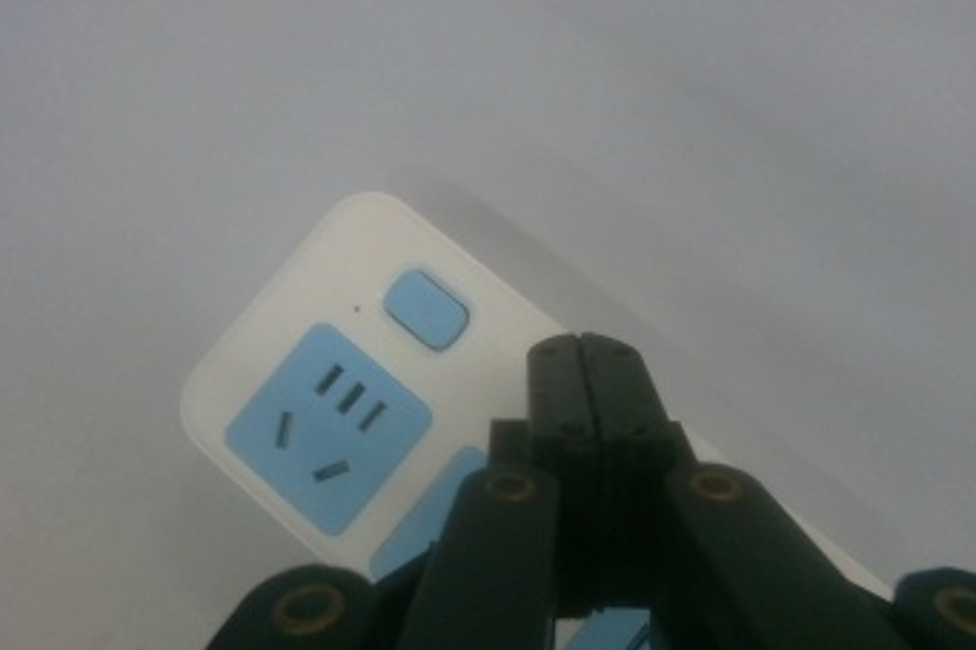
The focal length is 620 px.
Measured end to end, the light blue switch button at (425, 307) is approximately 18 millimetres.
